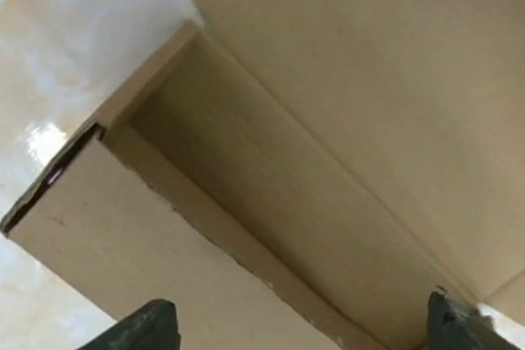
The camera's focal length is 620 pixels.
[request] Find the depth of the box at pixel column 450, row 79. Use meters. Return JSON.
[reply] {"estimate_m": 0.242}
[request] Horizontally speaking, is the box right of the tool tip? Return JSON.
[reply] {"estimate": true}
